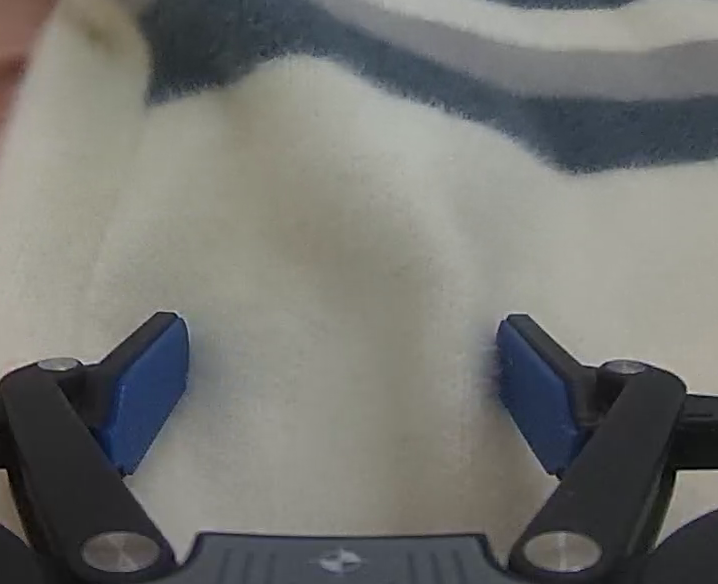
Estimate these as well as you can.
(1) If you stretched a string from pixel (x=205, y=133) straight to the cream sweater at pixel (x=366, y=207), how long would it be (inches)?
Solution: 2.0 in
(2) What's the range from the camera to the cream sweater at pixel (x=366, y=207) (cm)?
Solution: Roughly 16.8 cm from the viewpoint.
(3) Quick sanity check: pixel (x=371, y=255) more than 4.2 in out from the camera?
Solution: yes
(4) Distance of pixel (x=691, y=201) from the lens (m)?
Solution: I'd estimate 0.217 m.
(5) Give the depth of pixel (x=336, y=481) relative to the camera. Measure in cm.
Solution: Roughly 14.9 cm from the viewpoint.
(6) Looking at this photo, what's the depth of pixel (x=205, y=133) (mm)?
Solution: Roughly 187 mm.
